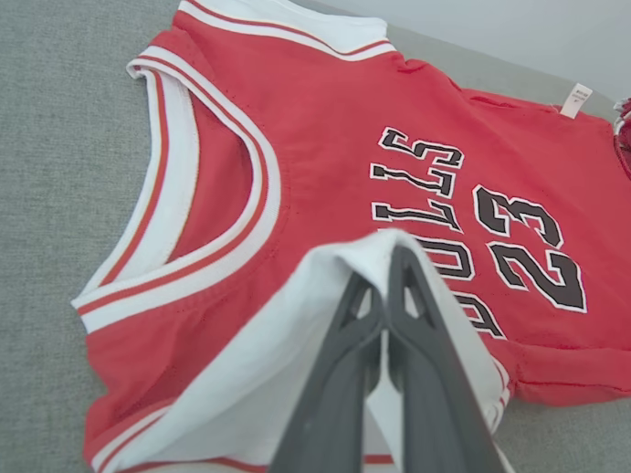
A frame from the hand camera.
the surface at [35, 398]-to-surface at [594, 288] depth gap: 5 in
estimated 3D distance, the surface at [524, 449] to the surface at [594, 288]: 5 in
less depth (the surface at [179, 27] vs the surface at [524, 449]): the surface at [524, 449]
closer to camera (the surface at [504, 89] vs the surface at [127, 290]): the surface at [127, 290]
